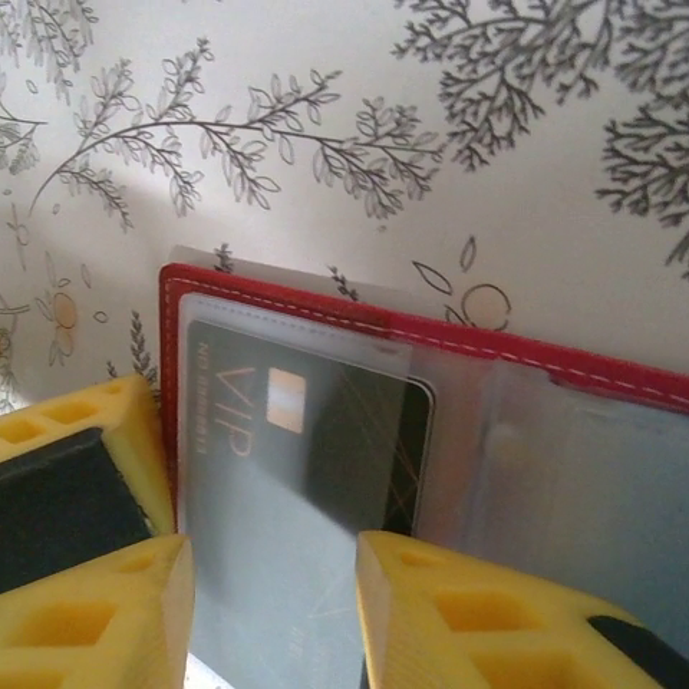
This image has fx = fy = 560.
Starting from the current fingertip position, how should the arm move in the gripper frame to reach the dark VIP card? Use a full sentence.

The fingertips will meet the dark VIP card after a gripper-frame move of 0.2 inches to the right, 0.4 inches up and 0.8 inches forward.

